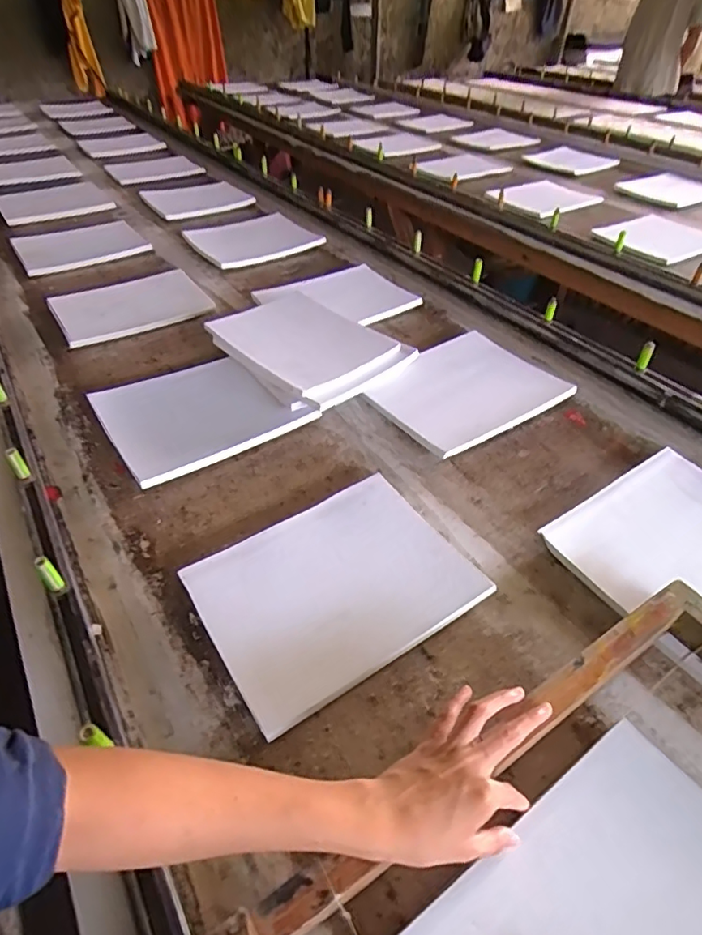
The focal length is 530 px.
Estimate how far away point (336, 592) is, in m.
0.556
